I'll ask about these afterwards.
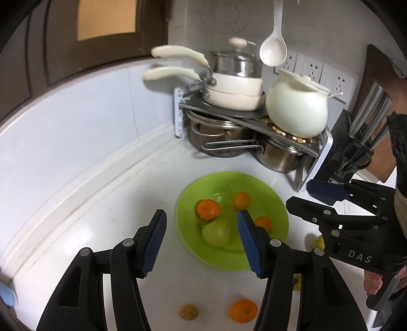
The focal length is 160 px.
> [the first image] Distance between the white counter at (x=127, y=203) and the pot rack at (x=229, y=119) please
My estimate is 29.5 cm.
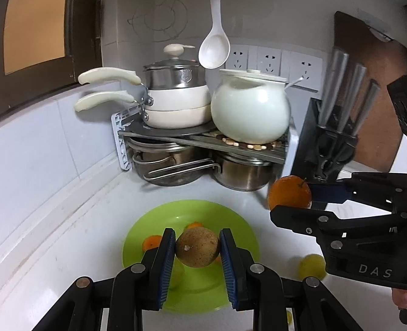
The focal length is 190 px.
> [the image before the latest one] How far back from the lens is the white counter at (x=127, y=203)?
30.4 cm or so.
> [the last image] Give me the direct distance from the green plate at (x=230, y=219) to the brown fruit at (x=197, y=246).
Around 23.9 cm, point to point.
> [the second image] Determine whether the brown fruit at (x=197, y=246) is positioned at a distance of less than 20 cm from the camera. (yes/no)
yes
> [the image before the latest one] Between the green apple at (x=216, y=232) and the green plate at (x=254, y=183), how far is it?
My estimate is 16.7 cm.
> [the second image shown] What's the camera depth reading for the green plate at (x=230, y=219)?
About 33.1 cm.
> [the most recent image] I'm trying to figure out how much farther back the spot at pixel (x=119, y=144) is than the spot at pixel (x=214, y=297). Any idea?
About 22.6 cm.
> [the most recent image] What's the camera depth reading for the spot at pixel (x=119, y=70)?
Somewhere near 30.7 cm.
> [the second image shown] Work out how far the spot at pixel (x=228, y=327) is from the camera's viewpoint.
Maybe 17.4 cm.
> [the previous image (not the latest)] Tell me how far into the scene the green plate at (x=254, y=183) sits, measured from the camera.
The green plate at (x=254, y=183) sits about 34.4 cm away.
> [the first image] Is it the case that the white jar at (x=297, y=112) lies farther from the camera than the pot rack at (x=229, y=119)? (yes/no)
no
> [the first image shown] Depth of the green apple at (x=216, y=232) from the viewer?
The camera is 22.5 cm from the green apple at (x=216, y=232).
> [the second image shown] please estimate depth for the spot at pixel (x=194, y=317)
Close to 18.8 cm.
